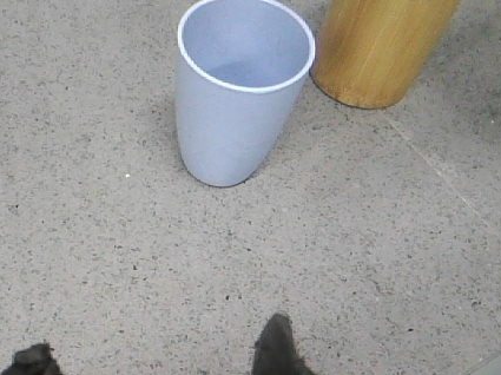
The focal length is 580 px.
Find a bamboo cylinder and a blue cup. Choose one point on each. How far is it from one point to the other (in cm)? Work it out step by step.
Bamboo cylinder: pixel (376, 44), depth ≈ 40.3 cm
Blue cup: pixel (245, 50), depth ≈ 37.1 cm
Difference across the image ≈ 9.6 cm
Depth difference = 40.3 - 37.1 = 3.2 cm
Total distance = √(difference across the image² + depth difference²) = √(9.6² + 3.2²) = 10.1 cm
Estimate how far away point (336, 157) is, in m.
0.428
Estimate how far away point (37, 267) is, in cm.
36.6
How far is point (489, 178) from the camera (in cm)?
42.7
